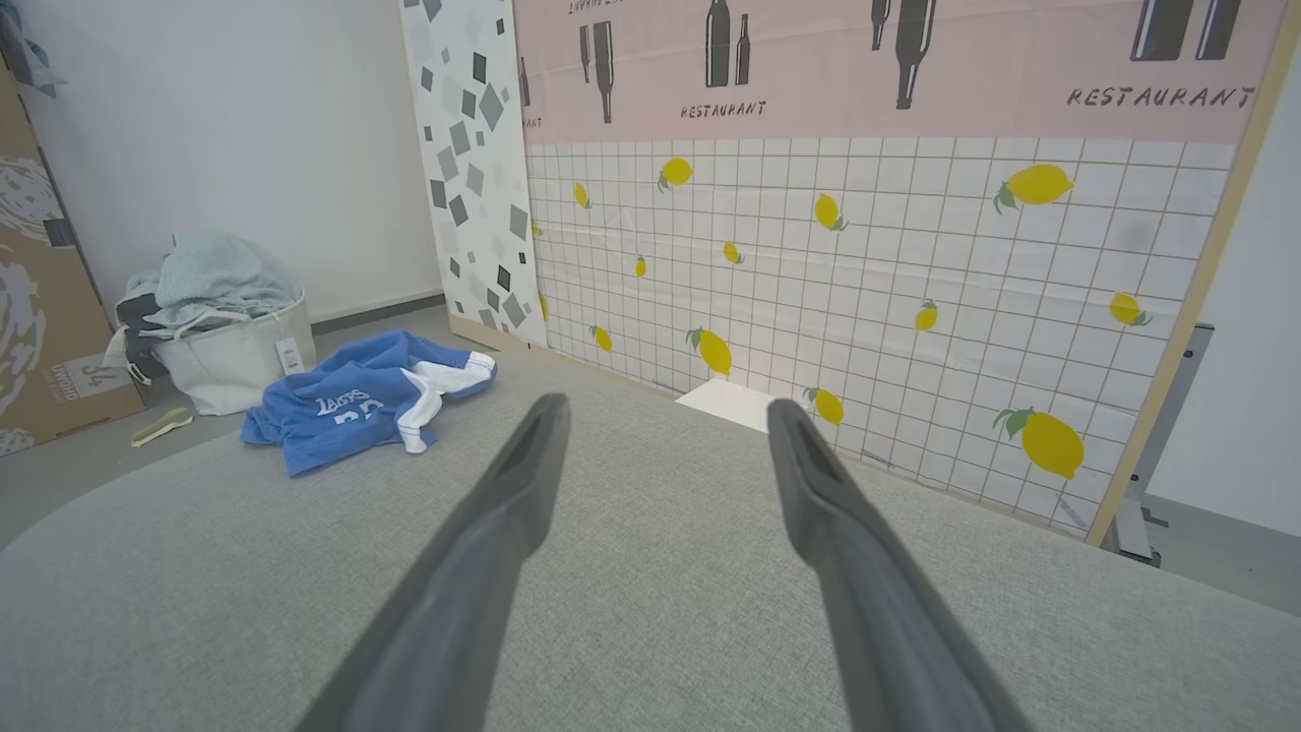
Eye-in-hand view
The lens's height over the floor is 9.1 in.
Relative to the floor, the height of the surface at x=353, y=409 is 1.4 in.
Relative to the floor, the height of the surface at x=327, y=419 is 1.2 in.
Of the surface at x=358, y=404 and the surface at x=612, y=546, the surface at x=612, y=546 is lower.
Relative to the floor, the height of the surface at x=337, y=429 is 1.1 in.
